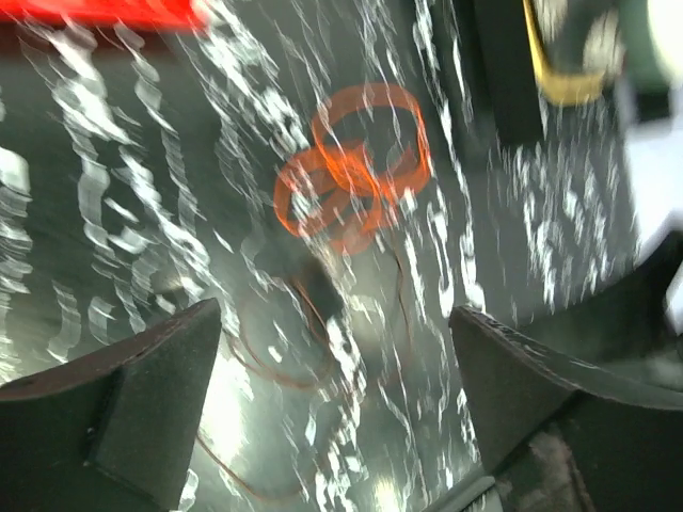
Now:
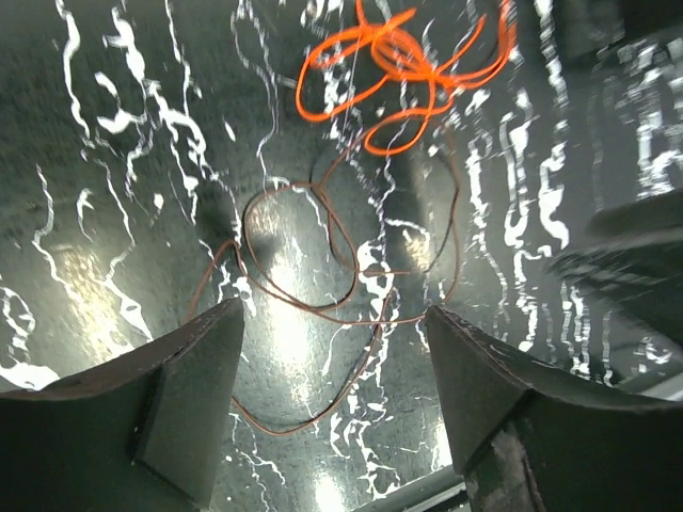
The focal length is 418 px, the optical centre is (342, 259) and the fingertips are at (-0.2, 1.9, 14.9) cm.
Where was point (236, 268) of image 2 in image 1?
[228, 351]
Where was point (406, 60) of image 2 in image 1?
[353, 173]
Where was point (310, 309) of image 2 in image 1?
[292, 383]
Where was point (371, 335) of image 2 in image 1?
[346, 403]
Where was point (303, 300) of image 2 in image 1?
[286, 374]
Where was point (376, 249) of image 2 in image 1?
[342, 324]
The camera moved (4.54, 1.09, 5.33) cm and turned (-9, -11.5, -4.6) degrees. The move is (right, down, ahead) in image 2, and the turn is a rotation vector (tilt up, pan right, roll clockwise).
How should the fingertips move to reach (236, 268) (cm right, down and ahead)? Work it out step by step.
Match in image 1: (228, 351)
Lens distortion: small
With the camera's turn undone = (228, 351) rotated by (9, 11.5, 4.6) degrees = (312, 276)
Parallax in x = 312 − 236 = 76 px
Pixels from centre = 312 − 342 = -30 px
Depth = (focal length × move right − pixels from centre × move ahead) ÷ parallax = (418 × 4.54 − (-30) × 5.33) ÷ 76 = (1897.72 − (-159.9)) ÷ 76 = 2057.62 ÷ 76 = 27.1 cm
Right of the camera = (x − centre x) × depth ÷ focal length = (236 − 342) × 27.1 ÷ 418 = -6.9 cm
Down from the camera = (y − centre y) × depth ÷ focal length = (268 − 259) × 27.1 ÷ 418 = 0.6 cm
Offset = (right, down, depth) − fingertips = (-6.9, 0.6, 27.1) − (-0.2, 1.9, 14.9) = (-6.7, -1.3, 12.2) cm
Between the fingers? no
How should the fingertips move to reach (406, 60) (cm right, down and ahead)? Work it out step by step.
Match in image 1: (353, 173)
Lens distortion: small
With the camera's turn undone = (353, 173) rotated by (9, 11.5, 4.6) degrees = (452, 103)
Parallax in x = 452 − 406 = 46 px
Pixels from centre = 452 − 342 = 110 px
Depth = (focal length × move right − pixels from centre × move ahead) ÷ parallax = (418 × 4.54 − 110 × 5.33) ÷ 46 = (1897.72 − 586.3) ÷ 46 = 1311.42 ÷ 46 = 28.5 cm
Right of the camera ≈ 4.3 cm
Down from the camera ≈ -13.8 cm
Offset = (right, down, depth) − fingertips = (4.3, -13.8, 28.5) − (-0.2, 1.9, 14.9) = (4.5, -15.7, 13.6) cm
Between the fingers? no
